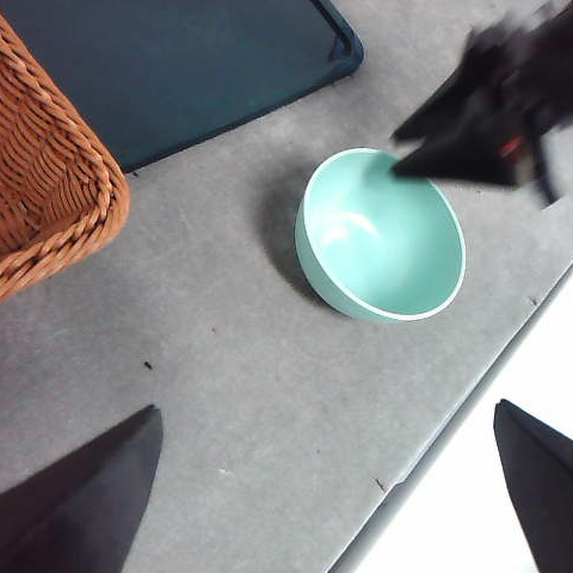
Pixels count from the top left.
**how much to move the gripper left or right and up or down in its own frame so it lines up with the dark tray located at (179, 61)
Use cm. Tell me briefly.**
You'd move 10.7 centimeters left and 8.6 centimeters up.

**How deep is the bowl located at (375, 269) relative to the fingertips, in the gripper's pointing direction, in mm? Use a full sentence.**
Depth-wise, along the approach, the bowl located at (375, 269) lies in front of the fingers by 268 millimeters.

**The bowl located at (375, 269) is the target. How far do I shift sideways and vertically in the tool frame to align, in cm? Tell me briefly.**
The gripper should go 3.2 centimeters right and 5.4 centimeters down.

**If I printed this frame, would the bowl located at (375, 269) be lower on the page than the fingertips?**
No.

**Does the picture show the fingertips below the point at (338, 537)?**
No.

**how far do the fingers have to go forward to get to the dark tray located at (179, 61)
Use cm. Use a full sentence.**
Measured along the approach axis, the fingertips are short of the dark tray located at (179, 61) by 30.9 centimeters.

